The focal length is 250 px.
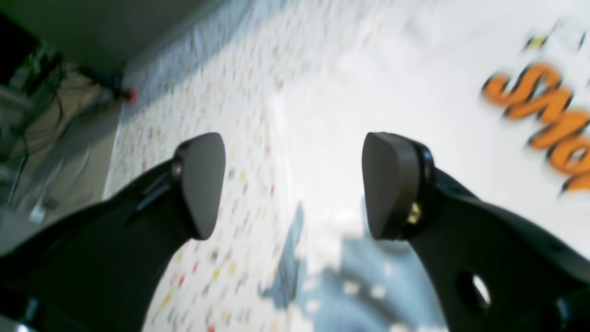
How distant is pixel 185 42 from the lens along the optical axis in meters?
0.612

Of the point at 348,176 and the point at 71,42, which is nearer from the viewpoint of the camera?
the point at 348,176

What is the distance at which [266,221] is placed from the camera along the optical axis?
0.317 metres

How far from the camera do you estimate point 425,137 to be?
0.867ft

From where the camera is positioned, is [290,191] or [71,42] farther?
[71,42]

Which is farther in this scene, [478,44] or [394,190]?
[478,44]

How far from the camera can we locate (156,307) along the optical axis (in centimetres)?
34.4

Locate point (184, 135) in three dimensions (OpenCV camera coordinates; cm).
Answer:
(-21.5, -6.3, 46.8)

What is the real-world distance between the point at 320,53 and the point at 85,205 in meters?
0.571

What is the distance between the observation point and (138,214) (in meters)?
0.064

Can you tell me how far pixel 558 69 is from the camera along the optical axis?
227mm

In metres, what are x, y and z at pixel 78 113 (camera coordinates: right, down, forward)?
(-0.673, -0.169, 0.751)

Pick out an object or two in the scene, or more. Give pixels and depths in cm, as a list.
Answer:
- orange letters [543, 124]: 21.7 cm

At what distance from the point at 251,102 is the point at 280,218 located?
0.211 meters

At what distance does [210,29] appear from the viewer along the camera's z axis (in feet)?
1.904

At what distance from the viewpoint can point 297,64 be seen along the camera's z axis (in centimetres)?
40.0

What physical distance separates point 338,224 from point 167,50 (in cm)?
65.0
